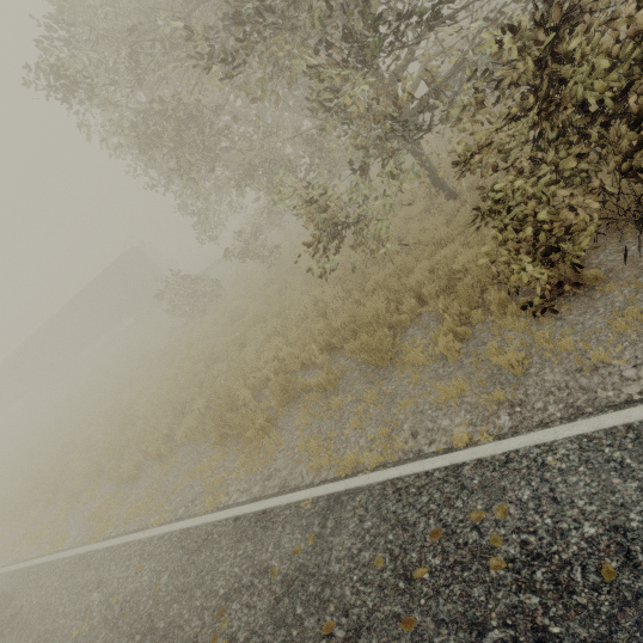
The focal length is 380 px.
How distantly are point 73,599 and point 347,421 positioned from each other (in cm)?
608

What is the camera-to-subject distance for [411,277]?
799 cm

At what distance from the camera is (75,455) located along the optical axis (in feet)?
45.2

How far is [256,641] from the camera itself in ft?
13.0

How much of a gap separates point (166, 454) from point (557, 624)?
9028 millimetres

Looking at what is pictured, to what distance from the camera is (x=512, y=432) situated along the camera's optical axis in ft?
13.8

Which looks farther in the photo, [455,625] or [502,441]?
[502,441]

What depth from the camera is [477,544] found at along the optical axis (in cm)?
339

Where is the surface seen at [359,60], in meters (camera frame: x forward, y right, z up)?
(5.99, 0.57, 3.98)

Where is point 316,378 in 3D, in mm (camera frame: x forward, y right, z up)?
(8009, -121, -1210)

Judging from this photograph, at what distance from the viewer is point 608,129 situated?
3996 mm

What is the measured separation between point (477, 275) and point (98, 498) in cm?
1116

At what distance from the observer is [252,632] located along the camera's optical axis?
4.06 meters

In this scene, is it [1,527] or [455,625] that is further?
[1,527]

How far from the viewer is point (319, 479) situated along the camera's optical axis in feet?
18.2

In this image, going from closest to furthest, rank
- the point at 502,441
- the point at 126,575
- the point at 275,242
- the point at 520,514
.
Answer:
1. the point at 520,514
2. the point at 502,441
3. the point at 126,575
4. the point at 275,242

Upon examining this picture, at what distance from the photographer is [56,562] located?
8.59 meters

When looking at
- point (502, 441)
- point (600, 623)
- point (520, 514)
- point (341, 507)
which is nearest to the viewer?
point (600, 623)

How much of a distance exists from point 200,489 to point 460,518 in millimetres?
5548

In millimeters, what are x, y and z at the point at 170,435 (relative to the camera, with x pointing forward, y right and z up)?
(10562, -4220, -3198)

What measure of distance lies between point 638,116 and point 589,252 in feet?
8.80

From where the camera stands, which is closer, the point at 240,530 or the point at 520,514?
the point at 520,514
